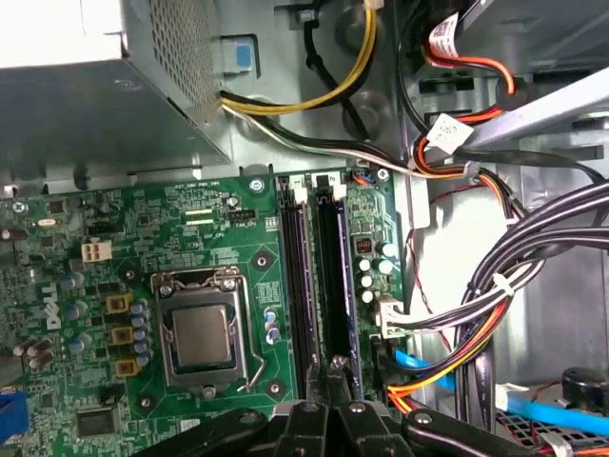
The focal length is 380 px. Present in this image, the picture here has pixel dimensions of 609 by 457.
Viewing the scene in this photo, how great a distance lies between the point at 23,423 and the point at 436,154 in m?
0.269

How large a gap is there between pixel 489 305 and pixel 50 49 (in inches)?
7.01

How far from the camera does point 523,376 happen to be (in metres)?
0.245

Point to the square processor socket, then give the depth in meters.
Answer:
(202, 336), 0.211 meters

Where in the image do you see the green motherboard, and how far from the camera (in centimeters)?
[115, 209], 21.1 centimeters

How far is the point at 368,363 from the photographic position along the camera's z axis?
0.728ft

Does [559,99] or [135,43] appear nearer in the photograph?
[135,43]

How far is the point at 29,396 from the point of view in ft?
0.699

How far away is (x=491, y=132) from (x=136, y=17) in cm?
11.7

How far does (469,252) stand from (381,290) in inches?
2.65

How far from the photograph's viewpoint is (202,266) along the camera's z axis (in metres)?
0.215

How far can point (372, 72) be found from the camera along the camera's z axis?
0.226m

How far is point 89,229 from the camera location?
8.30 inches

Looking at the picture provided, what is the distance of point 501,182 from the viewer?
194mm

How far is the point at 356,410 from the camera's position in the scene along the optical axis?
105 mm

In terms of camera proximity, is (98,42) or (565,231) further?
(565,231)

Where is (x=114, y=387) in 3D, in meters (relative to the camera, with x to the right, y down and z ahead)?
(-0.108, 0.088, 0.214)

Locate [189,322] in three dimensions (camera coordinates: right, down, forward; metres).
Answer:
(-0.063, 0.049, 0.210)

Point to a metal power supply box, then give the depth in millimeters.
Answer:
[94,104], 97 millimeters

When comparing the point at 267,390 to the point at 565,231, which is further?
the point at 267,390
